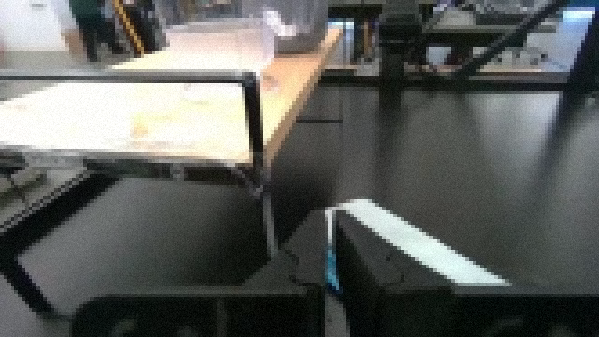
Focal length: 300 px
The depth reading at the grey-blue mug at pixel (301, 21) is 27 cm.
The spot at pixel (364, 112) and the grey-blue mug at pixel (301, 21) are 29 cm apart.
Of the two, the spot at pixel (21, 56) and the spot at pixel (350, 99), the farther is the spot at pixel (21, 56).
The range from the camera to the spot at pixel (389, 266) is 6 cm.
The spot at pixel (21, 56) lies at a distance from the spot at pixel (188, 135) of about 529 cm.
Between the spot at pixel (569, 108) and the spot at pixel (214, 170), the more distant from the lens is the spot at pixel (569, 108).
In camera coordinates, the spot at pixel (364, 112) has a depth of 54 cm.
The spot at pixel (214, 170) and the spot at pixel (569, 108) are 64 cm apart.
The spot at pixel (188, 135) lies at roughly 15 cm from the camera.
